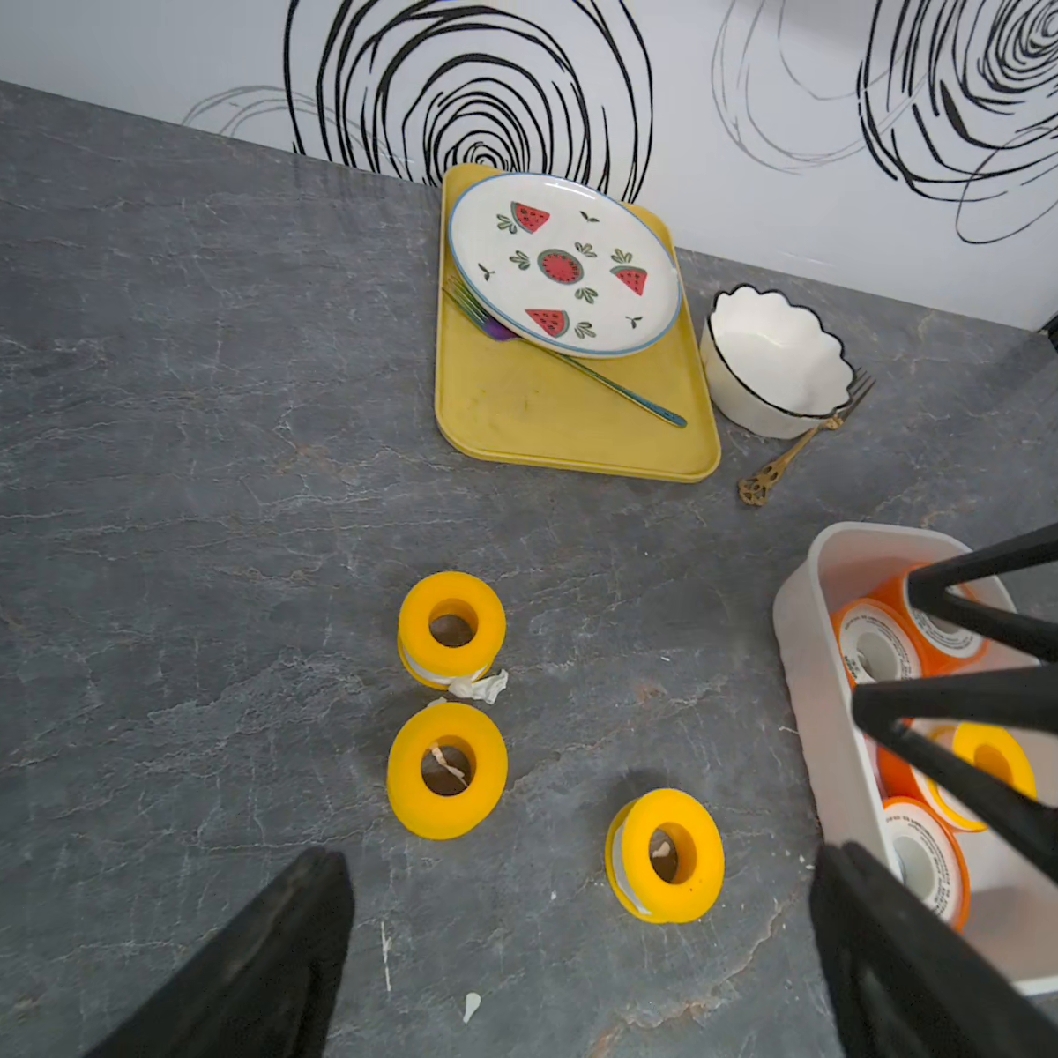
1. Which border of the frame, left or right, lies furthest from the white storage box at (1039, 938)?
left
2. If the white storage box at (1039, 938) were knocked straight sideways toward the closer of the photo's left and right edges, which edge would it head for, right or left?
right
